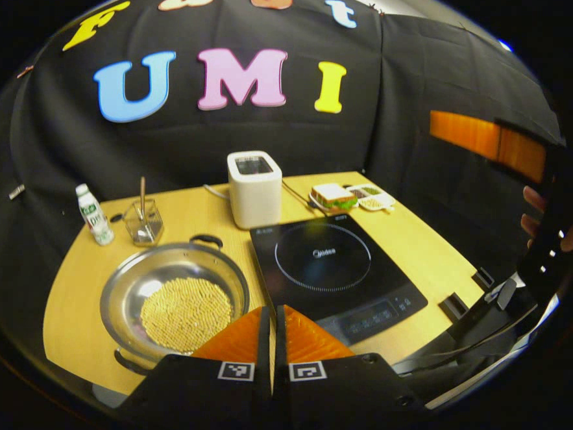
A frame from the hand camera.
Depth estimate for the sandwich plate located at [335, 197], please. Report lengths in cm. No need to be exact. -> Approximately 61 centimeters.
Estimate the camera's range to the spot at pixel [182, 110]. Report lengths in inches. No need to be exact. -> Approximately 25 inches.
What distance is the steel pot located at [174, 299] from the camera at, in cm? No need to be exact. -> Approximately 32 centimeters.
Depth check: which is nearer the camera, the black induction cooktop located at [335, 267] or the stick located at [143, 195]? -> The black induction cooktop.
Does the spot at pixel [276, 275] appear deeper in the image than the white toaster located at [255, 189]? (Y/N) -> N.
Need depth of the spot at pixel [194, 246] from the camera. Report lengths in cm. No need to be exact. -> Approximately 37 centimeters.
